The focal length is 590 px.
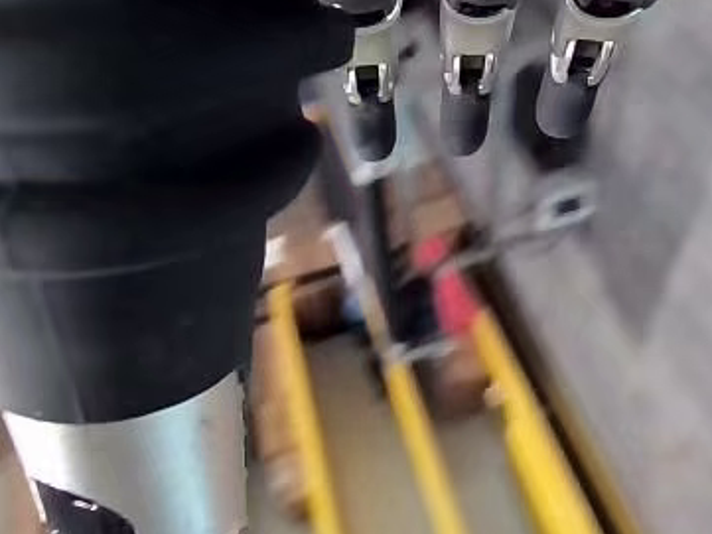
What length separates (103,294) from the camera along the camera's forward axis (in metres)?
0.064

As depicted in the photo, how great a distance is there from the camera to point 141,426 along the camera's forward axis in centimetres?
7.7

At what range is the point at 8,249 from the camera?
59 millimetres

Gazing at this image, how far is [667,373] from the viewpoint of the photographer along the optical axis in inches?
51.82

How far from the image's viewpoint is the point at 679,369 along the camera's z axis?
1.272 metres

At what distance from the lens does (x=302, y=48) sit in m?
0.059

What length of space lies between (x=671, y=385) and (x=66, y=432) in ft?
4.805

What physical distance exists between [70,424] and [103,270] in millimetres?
26

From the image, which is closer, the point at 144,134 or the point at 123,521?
the point at 144,134

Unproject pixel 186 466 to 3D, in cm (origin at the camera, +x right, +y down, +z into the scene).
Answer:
(-2.4, 2.8, 8.4)

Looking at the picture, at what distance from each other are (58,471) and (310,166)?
0.054m

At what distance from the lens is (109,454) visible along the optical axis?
79 mm

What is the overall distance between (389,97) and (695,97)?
103.0 cm

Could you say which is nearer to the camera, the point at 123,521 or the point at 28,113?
the point at 28,113

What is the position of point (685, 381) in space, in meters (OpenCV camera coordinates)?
(0.710, 0.246, 1.261)

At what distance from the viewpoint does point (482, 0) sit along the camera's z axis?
0.136m

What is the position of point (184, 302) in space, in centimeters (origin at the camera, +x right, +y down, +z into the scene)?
(-1.9, 0.4, 6.8)

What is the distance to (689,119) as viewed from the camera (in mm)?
1023

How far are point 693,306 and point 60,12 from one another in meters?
1.315

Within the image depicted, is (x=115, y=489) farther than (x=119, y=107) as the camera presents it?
Yes

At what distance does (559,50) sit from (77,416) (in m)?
0.139
